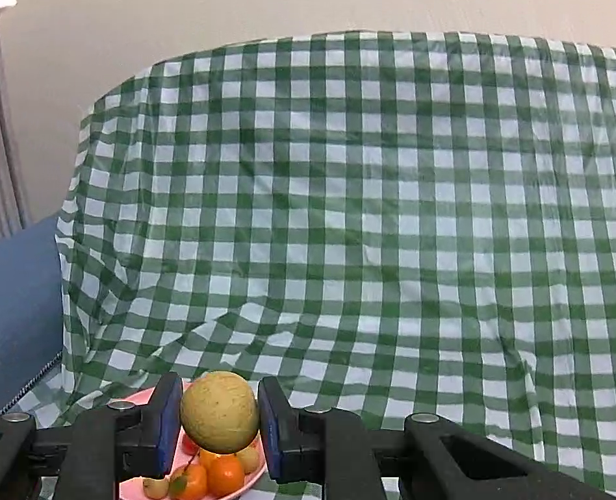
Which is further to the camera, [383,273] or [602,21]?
[602,21]

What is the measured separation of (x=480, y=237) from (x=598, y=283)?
0.212m

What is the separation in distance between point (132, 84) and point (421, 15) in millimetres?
593

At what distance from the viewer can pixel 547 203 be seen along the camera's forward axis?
2.438 feet

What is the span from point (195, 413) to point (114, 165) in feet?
2.546

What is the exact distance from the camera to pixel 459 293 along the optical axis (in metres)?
0.720

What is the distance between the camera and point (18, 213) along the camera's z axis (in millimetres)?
1128

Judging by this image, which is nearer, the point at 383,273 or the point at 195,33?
the point at 383,273

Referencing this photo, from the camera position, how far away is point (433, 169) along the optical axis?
796 mm

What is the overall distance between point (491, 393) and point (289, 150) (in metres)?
0.503

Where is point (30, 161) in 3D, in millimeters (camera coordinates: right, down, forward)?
(-729, -248, 1135)

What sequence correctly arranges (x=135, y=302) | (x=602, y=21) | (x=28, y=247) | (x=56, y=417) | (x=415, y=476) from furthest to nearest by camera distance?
(x=602, y=21) → (x=135, y=302) → (x=28, y=247) → (x=56, y=417) → (x=415, y=476)

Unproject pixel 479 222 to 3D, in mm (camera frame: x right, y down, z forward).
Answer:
(283, -46, 763)

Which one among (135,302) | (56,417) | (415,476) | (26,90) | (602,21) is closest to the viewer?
(415,476)

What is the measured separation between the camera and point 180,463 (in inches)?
18.28

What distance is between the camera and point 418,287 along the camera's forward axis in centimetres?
73.4

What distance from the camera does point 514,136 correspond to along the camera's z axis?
77.7 cm

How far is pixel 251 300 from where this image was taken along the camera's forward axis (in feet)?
2.537

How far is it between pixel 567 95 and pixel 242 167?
1.996 feet

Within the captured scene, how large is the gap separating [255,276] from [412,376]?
0.314 m

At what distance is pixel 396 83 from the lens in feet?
2.643

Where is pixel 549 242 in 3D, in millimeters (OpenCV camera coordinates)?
(393, -16, 719)

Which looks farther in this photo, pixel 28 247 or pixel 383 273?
pixel 383 273
